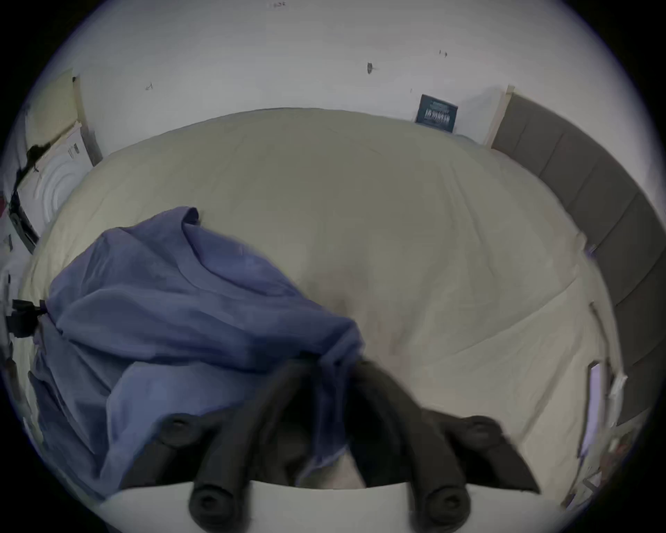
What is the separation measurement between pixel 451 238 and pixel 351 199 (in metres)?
0.118

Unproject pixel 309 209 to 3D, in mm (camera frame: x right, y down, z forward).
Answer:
(-22, -54, 181)

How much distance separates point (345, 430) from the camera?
0.242 feet

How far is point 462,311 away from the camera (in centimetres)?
14.0

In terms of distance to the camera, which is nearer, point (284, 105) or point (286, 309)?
point (286, 309)

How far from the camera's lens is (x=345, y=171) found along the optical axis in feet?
0.776

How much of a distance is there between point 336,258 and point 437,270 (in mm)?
92

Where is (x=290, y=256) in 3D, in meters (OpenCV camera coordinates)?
(-0.032, -0.008, 0.148)

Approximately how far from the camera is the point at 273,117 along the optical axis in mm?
411

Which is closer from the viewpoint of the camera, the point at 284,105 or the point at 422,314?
the point at 422,314

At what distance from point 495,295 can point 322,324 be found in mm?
175

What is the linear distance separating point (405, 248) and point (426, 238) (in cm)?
3.3

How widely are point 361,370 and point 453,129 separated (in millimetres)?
990

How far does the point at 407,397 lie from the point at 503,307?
0.168 metres

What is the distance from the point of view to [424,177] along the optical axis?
0.891ft

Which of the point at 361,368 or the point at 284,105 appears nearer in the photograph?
the point at 361,368

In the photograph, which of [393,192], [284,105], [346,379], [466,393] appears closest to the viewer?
[346,379]

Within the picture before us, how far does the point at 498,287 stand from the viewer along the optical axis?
0.161 metres

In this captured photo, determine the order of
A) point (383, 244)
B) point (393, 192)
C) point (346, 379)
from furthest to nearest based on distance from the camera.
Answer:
point (393, 192) > point (383, 244) > point (346, 379)

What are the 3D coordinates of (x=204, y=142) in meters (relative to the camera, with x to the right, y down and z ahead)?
(-0.241, -0.233, 0.271)

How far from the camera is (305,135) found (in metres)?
0.315

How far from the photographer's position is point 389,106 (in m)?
0.584

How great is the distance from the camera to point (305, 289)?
0.440 feet
